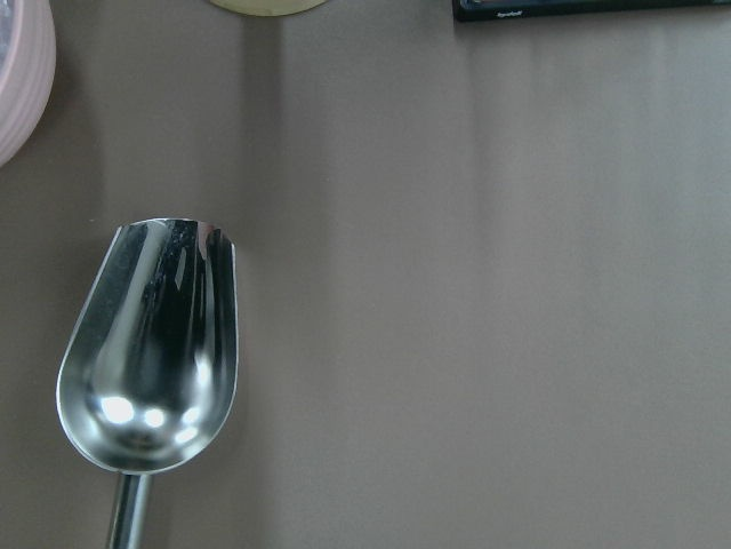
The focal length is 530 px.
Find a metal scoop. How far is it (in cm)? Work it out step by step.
Location: (145, 388)
Endpoints: (66, 353), (228, 411)
Size in pixels = √((228 - 66)² + (411 - 353)²) = 172 px
True size ≈ 9.4 cm
Depth = focal length · true size / size in pixels = 530 · 9.4 / 172 = 29.0 cm
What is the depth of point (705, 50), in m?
0.350
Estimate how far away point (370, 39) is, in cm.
34.0
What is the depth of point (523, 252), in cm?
34.4
